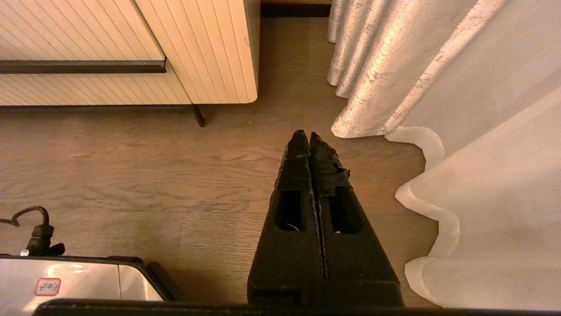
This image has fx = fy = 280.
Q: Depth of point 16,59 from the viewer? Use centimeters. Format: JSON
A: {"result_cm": 57.7}
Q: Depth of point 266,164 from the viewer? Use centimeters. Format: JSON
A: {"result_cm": 93.9}
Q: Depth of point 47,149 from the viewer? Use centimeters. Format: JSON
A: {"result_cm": 96.5}
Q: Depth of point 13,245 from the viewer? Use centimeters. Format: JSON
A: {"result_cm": 83.7}
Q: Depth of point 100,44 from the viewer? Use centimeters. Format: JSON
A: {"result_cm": 55.3}
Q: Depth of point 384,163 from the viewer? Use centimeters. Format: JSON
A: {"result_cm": 93.2}
